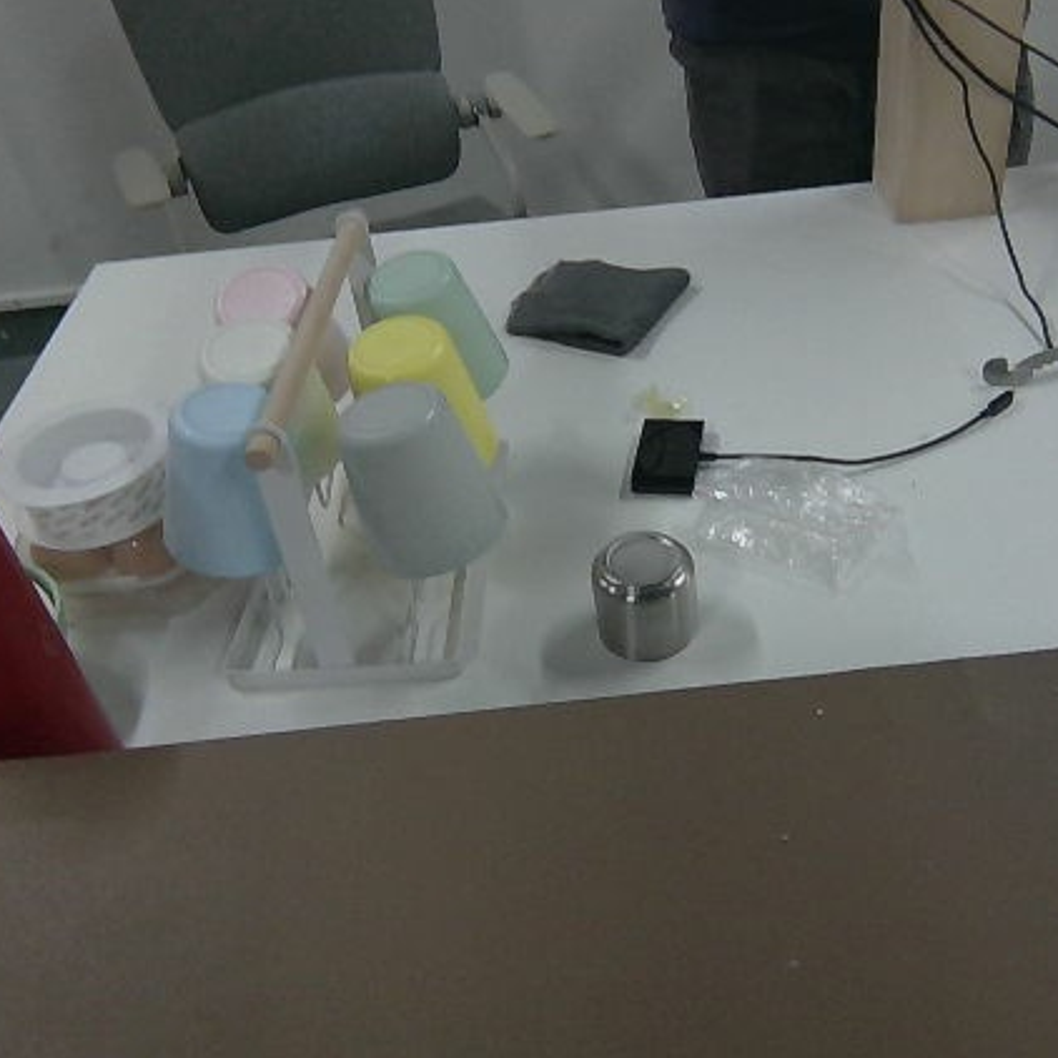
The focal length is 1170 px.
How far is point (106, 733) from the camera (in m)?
0.561
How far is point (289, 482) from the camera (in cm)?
55.8
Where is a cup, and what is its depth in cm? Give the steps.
Pixel: (427, 500)
Edge pixels: (371, 393), (458, 568)
Span in the image = √((458 − 371)² + (568 − 393)²) = 195 px
True span ≈ 9.8 cm
Depth = focal length × true span ÷ span in the image = 1170 × 9.8 ÷ 195 = 58.8 cm
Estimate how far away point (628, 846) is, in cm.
43.7
